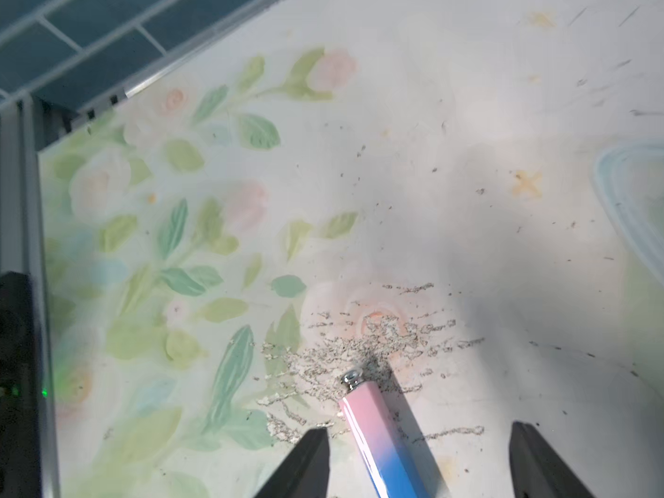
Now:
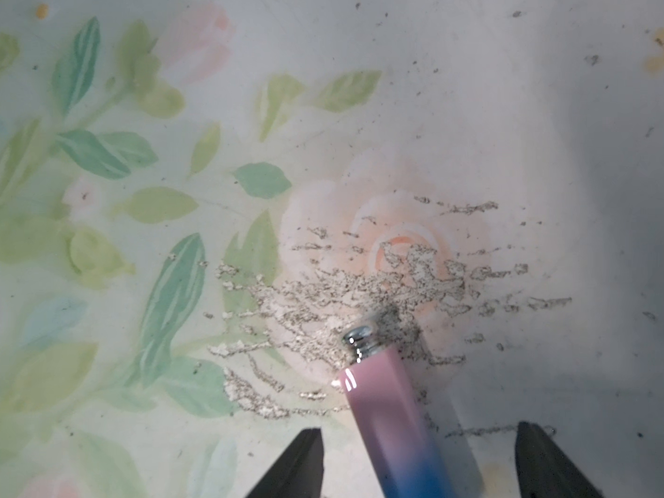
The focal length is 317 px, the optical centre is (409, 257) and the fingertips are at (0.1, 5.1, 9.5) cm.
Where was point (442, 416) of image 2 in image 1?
[409, 428]
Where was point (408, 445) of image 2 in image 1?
[387, 447]
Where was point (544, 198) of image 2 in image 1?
[461, 277]
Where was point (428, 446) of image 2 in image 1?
[402, 449]
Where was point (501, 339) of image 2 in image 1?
[443, 371]
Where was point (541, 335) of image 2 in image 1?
[467, 364]
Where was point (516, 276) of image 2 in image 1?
[449, 328]
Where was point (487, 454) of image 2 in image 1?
[441, 451]
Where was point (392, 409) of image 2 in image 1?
[374, 422]
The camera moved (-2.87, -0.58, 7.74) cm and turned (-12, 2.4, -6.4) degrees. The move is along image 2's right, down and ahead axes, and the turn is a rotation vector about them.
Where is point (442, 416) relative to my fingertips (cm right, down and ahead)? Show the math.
Same point in image 1: (409, 428)
Lens distortion: small, but non-square pixels can throw off triangulation
Depth ≈ 12.3 cm
Right of the camera ≈ 1.2 cm
Down from the camera ≈ 5.7 cm
From the fingertips = (right, down, depth) - fingertips = (1.2, 5.7, 12.3) - (0.1, 5.1, 9.5) = (1.1, 0.6, 2.8) cm
Between the fingers? no
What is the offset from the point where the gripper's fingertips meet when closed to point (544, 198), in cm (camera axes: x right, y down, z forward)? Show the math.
Same point in image 1: (461, 277)
Lens distortion: small
Without the rotation = (461, 277) rotated by (12, -2.4, 6.4) degrees = (449, 215)
Shift in x = 449 - 544 = -95 px
Pixels from centre = 449 - 409 = 40 px
Depth = (focal length · move right - pixels from centre · move ahead) / shift = (317 · (-2.87) - 40 · 7.74) / (-95) = (-909.79 - 309.6) / (-95) = -1219.39 / (-95) = 12.8 cm
Right of the camera ≈ 5.4 cm
Down from the camera ≈ -2.2 cm
From the fingertips = (right, down, depth) - fingertips = (5.4, -2.2, 12.8) - (0.1, 5.1, 9.5) = (5.3, -7.3, 3.3) cm
Between the fingers? no
